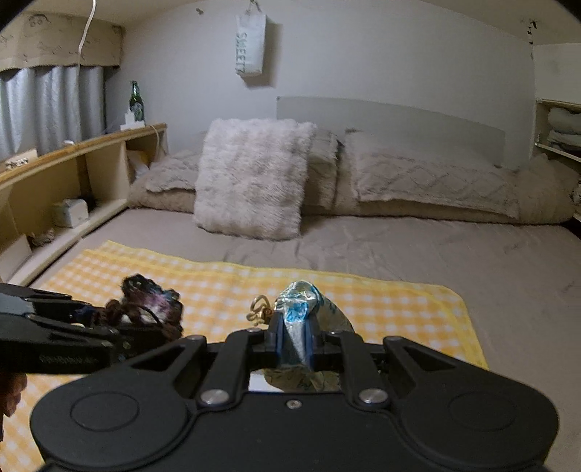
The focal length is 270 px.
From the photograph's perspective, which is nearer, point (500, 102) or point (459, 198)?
point (459, 198)

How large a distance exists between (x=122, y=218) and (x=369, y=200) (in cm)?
88.3

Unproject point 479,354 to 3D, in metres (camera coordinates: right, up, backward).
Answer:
(0.324, -0.179, -0.371)

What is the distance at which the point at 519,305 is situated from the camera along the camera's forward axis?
459 mm

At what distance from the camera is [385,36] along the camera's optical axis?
0.853 metres

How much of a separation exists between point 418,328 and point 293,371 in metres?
0.407

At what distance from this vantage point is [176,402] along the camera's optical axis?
0.050m

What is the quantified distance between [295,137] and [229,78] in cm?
61.1

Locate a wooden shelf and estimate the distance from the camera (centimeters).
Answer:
(72, 174), 81.1 centimeters

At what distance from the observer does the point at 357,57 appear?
925 mm

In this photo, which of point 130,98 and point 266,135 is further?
point 130,98

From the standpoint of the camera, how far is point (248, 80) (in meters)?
1.012

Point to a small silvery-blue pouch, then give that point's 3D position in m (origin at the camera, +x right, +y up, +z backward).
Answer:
(301, 312), at (0.003, -0.029, -0.129)

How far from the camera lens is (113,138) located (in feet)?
2.530

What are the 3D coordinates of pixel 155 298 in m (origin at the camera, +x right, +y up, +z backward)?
(-0.117, -0.038, -0.202)

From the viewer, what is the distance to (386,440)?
4.2 cm

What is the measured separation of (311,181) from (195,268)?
45.7cm

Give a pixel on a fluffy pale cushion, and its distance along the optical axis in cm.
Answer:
[254, 178], 72.8 cm

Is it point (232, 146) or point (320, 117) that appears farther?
point (320, 117)

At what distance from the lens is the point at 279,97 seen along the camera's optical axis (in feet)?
3.436

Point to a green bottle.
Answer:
(136,101)
